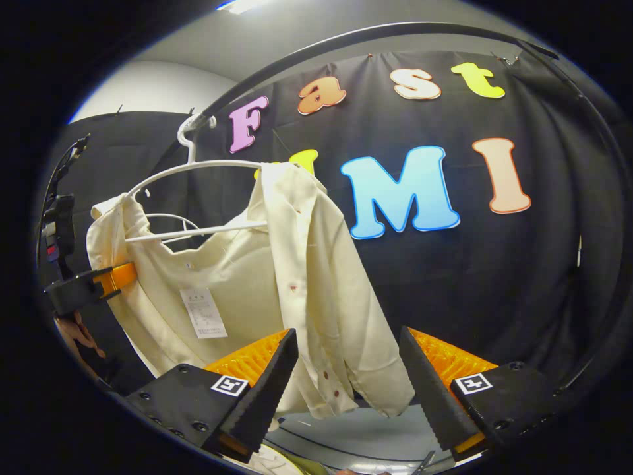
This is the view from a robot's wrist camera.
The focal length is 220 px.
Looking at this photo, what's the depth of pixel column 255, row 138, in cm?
around 84.4 cm
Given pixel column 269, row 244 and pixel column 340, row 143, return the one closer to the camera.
pixel column 269, row 244
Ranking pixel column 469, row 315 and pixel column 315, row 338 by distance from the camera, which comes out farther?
pixel column 469, row 315
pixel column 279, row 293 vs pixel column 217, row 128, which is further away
pixel column 217, row 128
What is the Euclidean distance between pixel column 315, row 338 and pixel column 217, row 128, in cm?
around 121.0 cm
